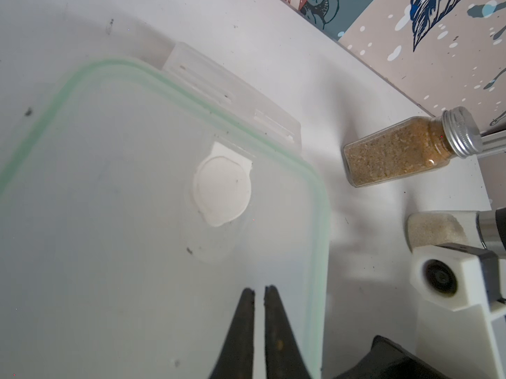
Operator: Looking at the gripper, is the spice jar at pixel (401, 152) off to its left or its right? Reply in plain English.
Robot: The spice jar at pixel (401, 152) lies to the gripper's right.
Operator: Please report the left/right offset of the lunch box at pixel (103, 214) from the gripper. Use inches. Reply in plain English.
Robot: Measured left/right from the fingertips, the lunch box at pixel (103, 214) sits 3.5 inches to the left.
Operator: what depth is the lunch box at pixel (103, 214) at
Use inches. Reply in plain English.
Robot: From the viewpoint of this photo, the lunch box at pixel (103, 214) is 5.5 inches away.
Operator: Approach-axis distance from fingertips to the spice jar at pixel (401, 152), please. Use inches. Reply in plain English.
Robot: Measured along the approach axis, the fingertips are short of the spice jar at pixel (401, 152) by 5.9 inches.
